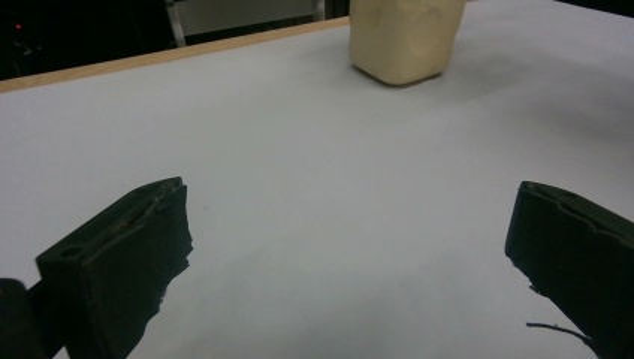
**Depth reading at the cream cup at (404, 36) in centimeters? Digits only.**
27.2

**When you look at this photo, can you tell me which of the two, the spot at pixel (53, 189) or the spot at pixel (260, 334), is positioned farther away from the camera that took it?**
spot at pixel (53, 189)

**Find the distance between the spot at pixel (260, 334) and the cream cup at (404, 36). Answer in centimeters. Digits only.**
24.9

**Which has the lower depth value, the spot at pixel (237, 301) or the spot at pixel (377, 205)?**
spot at pixel (237, 301)

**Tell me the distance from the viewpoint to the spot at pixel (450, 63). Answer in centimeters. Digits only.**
34.9

